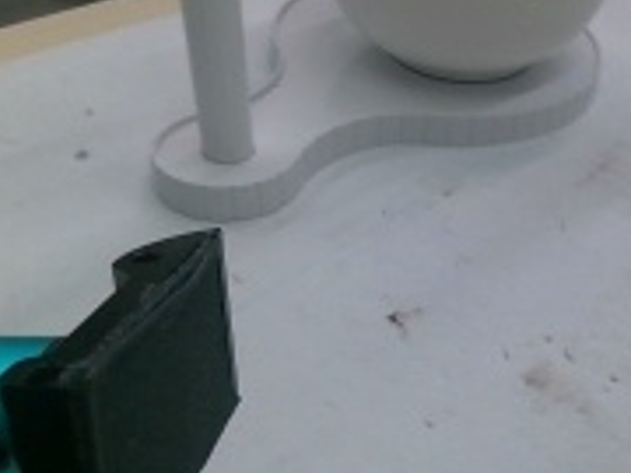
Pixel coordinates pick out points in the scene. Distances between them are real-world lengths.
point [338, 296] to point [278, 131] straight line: 88 mm.
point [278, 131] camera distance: 322 mm.
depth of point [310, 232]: 292 mm.
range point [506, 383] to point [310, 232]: 97 mm.
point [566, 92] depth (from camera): 351 mm.
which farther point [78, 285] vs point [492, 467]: Point [78, 285].
